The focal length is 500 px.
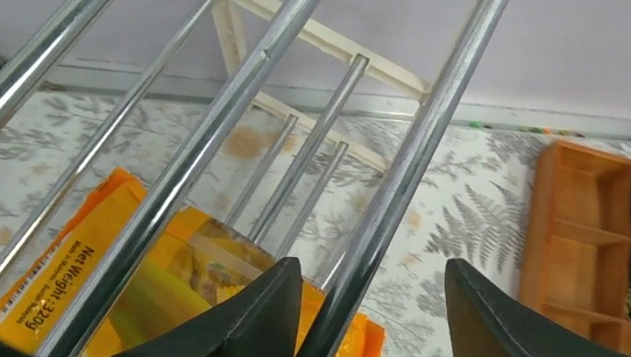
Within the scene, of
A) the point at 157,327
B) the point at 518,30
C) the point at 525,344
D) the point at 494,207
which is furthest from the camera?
the point at 494,207

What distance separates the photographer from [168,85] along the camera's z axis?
55.2cm

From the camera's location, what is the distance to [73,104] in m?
0.546

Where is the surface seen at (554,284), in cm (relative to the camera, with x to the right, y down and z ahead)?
(24.9, 11.0, 48.8)

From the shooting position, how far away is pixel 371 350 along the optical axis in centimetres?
23.8

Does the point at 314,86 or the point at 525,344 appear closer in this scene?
the point at 525,344

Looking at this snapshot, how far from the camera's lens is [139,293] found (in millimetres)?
236

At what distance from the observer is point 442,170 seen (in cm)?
53.2

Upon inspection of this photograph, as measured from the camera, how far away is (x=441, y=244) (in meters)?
0.504

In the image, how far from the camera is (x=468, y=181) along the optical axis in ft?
1.731

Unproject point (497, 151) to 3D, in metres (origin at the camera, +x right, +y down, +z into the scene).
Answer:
(0.204, -0.030, 0.540)

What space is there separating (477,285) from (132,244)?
91mm

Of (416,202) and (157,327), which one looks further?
(416,202)

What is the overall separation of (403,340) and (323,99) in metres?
0.266

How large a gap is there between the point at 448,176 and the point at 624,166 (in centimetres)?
18.7

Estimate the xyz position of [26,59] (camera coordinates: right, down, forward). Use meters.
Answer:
(-0.081, -0.034, 0.155)

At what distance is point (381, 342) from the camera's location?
0.241 metres

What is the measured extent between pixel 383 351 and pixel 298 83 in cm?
29.1

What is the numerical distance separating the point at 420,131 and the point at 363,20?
314 mm

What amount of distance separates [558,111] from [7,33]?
582mm

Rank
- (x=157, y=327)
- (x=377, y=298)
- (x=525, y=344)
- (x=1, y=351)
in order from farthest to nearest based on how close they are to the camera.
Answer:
1. (x=377, y=298)
2. (x=157, y=327)
3. (x=525, y=344)
4. (x=1, y=351)

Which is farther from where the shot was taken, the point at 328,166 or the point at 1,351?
the point at 328,166

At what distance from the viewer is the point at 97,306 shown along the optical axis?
136 mm
